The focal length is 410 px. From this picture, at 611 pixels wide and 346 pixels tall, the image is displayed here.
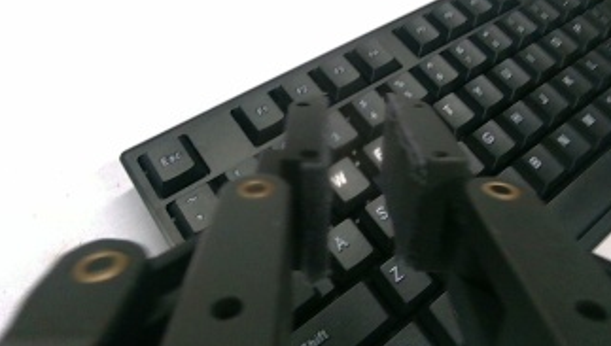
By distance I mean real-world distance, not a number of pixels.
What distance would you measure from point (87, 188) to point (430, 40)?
15.4cm

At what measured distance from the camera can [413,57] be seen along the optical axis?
0.18 m

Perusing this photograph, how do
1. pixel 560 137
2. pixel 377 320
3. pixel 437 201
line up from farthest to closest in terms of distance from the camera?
pixel 560 137 > pixel 377 320 > pixel 437 201

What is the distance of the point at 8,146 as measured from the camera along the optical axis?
0.541 ft

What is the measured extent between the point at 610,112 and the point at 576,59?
33 mm

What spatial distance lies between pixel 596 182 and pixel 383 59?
0.10 meters

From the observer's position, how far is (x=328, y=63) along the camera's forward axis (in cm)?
17.1

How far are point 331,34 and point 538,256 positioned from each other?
0.17 metres

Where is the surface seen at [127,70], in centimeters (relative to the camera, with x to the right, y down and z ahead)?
(-7.9, -4.6, 18.7)

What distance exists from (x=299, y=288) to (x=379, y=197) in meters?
0.04

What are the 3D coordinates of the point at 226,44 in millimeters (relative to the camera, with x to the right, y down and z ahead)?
(-38, -62, 200)

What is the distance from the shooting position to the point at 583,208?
15.1 centimetres

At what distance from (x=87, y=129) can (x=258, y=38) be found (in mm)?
87

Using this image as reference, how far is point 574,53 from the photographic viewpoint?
18.7 cm

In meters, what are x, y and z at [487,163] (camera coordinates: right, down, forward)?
(0.072, -0.004, 0.158)

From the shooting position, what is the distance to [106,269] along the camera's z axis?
65 mm

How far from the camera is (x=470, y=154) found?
15.5 cm

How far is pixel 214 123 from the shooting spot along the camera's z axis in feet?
0.51

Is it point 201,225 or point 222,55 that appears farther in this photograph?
point 222,55

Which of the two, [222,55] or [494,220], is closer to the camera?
[494,220]

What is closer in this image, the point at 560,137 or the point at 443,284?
the point at 443,284

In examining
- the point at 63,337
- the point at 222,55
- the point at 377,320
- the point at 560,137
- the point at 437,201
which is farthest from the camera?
the point at 222,55

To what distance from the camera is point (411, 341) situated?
12.4 centimetres
